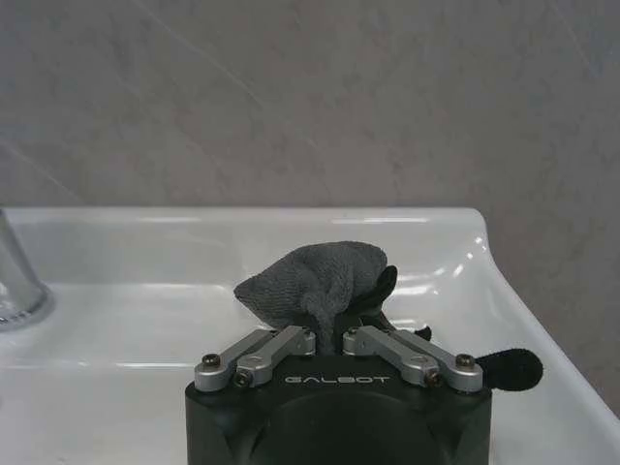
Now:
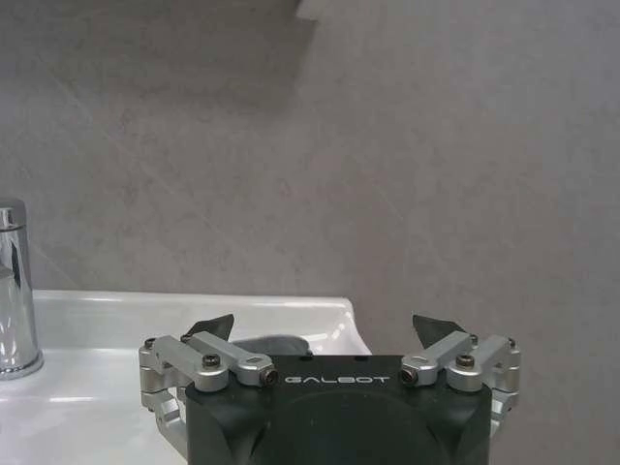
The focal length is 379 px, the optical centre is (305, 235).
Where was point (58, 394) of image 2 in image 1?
[66, 356]
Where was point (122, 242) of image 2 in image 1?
[129, 134]
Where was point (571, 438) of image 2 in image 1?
out of view
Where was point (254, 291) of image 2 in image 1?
[329, 200]
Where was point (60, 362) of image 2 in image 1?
[74, 305]
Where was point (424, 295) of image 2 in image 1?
[600, 202]
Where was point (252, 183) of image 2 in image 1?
[320, 17]
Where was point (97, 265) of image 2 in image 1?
[102, 171]
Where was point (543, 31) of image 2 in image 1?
out of view
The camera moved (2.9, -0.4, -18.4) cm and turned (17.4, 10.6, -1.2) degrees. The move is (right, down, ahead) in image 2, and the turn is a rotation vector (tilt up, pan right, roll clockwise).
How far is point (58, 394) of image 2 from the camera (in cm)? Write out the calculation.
In image 1: (66, 356)
Lens distortion: small
Without the rotation = (66, 356) rotated by (-17.4, -10.6, 1.2) degrees = (-111, 531)
Shift in x = -111 - 58 = -169 px
Pixels from centre = -111 - 305 = -416 px
Depth = (focal length · move right - pixels from centre · move ahead) / shift = (379 · 2.9 - (-416) · (-18.4)) / (-169) = (1099.1 - 7654.4) / (-169) = -6555.3 / (-169) = 38.8 cm
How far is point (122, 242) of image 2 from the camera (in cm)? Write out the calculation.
In image 1: (129, 134)
Lens distortion: small
Without the rotation = (129, 134) rotated by (-17.4, -10.6, 1.2) degrees = (44, 243)
Shift in x = 44 - 122 = -78 px
Pixels from centre = 44 - 305 = -261 px
Depth = (focal length · move right - pixels from centre · move ahead) / shift = (379 · 2.9 - (-261) · (-18.4)) / (-78) = (1099.1 - 4802.4) / (-78) = -3703.3 / (-78) = 47.5 cm
